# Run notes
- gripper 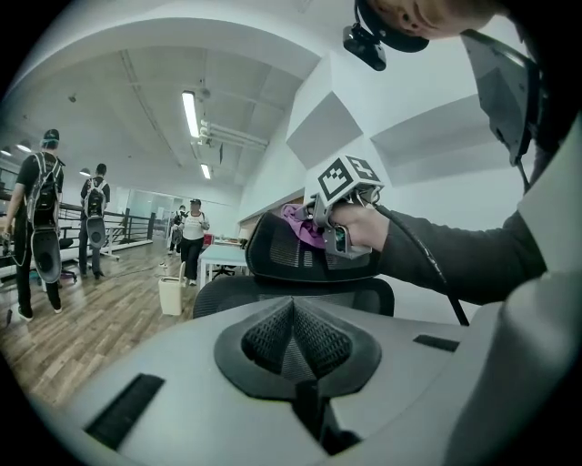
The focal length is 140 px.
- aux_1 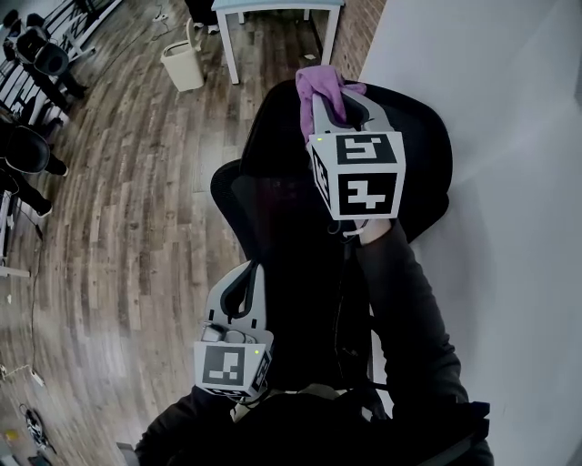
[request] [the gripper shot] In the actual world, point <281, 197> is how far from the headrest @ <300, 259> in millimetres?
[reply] Roughly 1067 mm.
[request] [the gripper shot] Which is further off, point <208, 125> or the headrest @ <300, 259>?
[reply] Point <208, 125>.
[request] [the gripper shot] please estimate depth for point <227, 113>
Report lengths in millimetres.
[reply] Roughly 2009 mm.
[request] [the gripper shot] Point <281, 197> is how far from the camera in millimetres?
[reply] Roughly 1295 mm.
